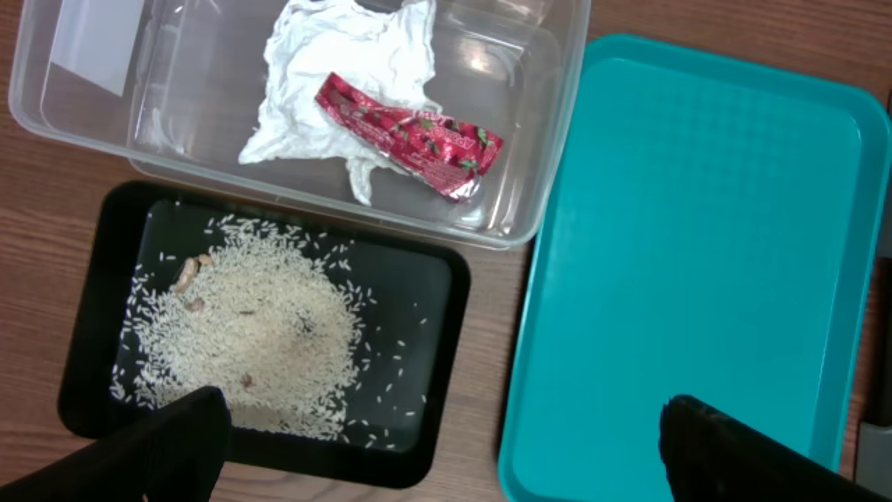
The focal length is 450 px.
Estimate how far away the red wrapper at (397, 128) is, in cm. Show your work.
Real size ≈ 13.2 cm
Edges: (320, 90), (485, 173)
Size in the image = √((485 - 320)² + (173 - 90)²) = 185 px
Depth = focal length · real size / size in the image = 450 · 13.2 / 185 = 32.1 cm
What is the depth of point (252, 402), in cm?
36.2
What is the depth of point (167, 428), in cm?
7.5
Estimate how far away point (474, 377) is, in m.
0.38
